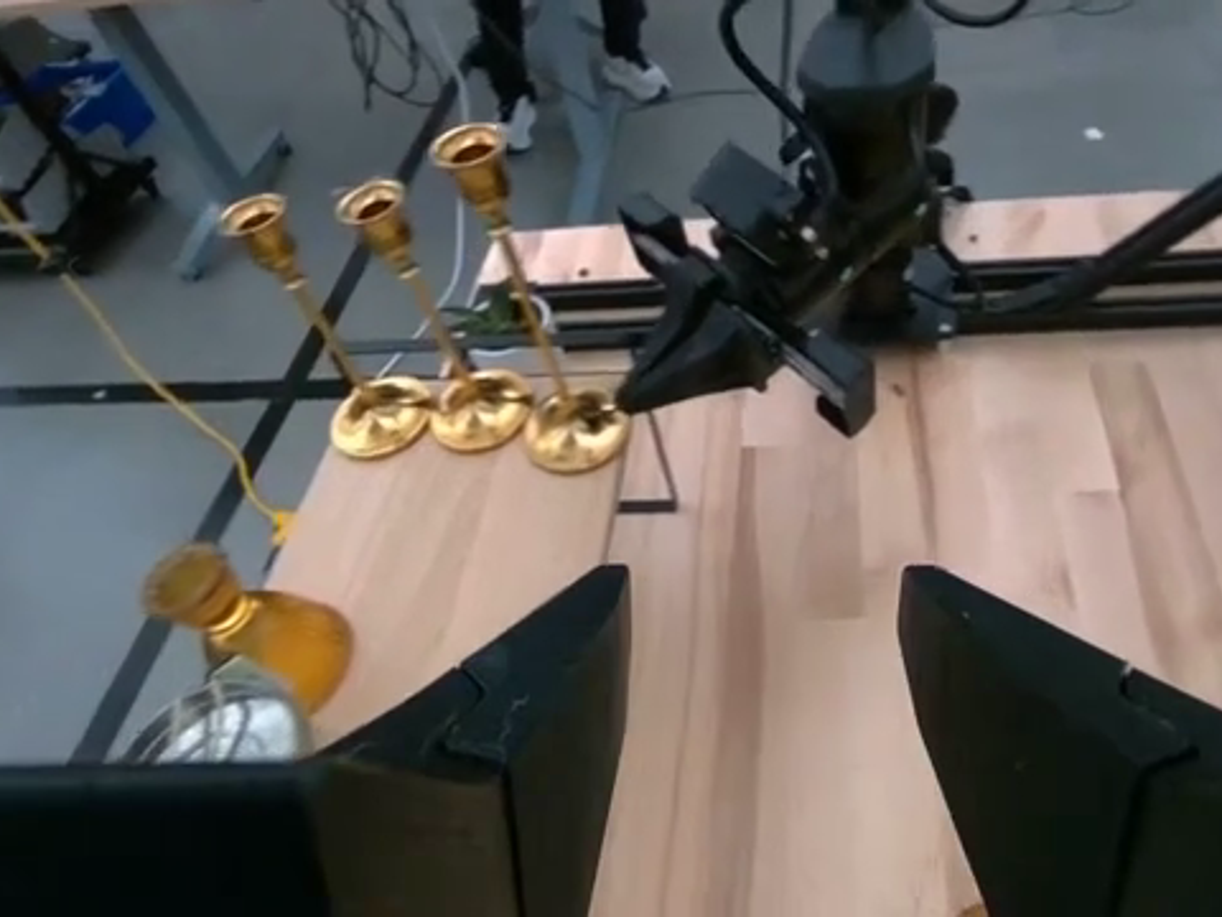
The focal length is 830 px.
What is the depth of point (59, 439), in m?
2.074
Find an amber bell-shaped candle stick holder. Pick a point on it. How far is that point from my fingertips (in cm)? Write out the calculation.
Where the fingertips would meet: pixel (772, 611), depth ≈ 11.0 cm
Amber bell-shaped candle stick holder: pixel (273, 627), depth ≈ 40.4 cm
Forward = object depth - fingertip depth = 40.4 - 11.0 = 29.4 cm
Right of the fingertips ≈ -21.8 cm
Down from the fingertips ≈ 6.0 cm
Total distance = √(forward² + right² + down²) = √(29.4² + (-21.8)² + 6.0²) = 37.1 cm
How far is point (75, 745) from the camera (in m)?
1.528
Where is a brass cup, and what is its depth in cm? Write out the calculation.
Position in the image: (467, 151)
Opposite edges: (454, 130), (509, 198)
Apparent span = √((509 - 454)² + (198 - 130)²) = 87 px
True span ≈ 4.0 cm
Depth = focal length × true span / apparent span = 830 × 4.0 / 87 = 38.2 cm
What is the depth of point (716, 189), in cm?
39.2
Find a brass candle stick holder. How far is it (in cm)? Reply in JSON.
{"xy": [579, 424], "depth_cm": 50.4}
